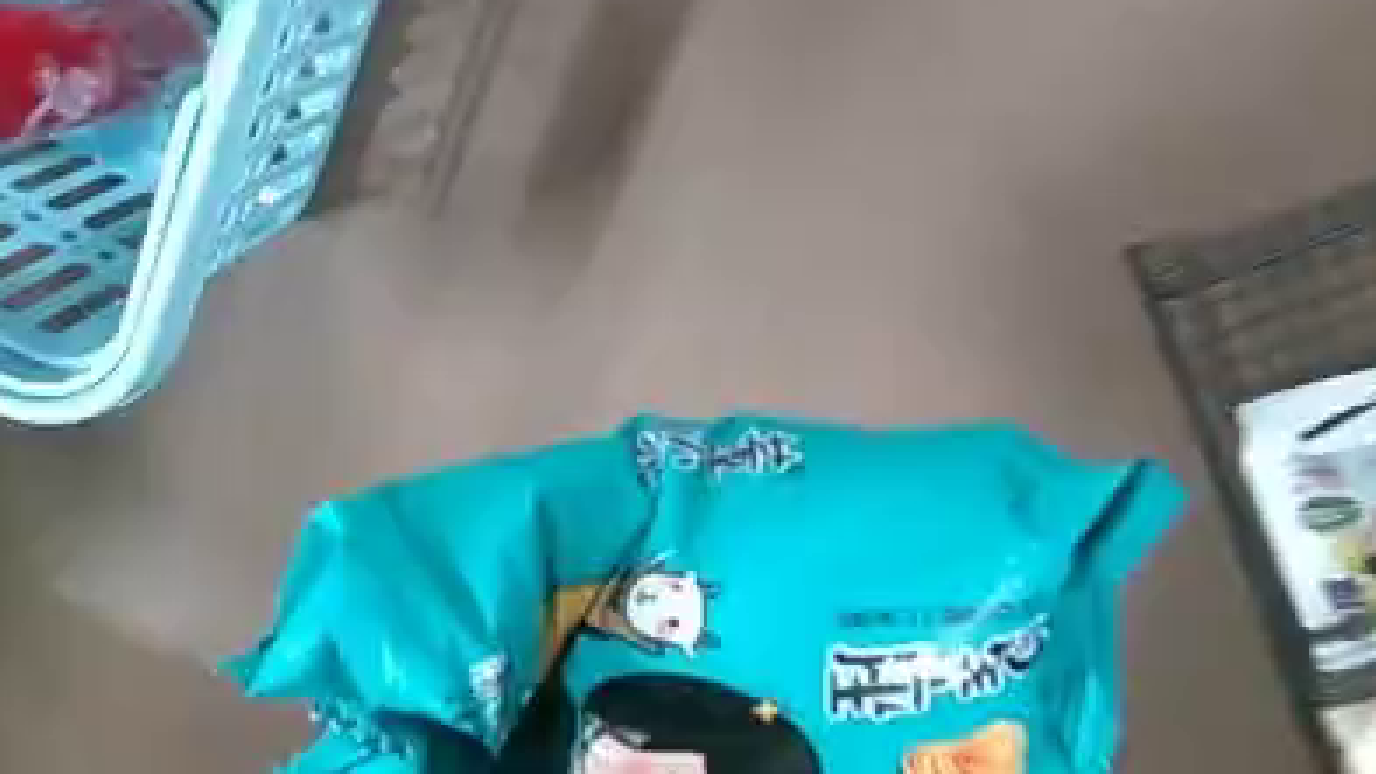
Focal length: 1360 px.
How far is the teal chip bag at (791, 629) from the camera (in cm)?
15.2
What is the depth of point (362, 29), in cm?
57.9
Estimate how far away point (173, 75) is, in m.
0.56
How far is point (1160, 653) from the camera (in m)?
0.56
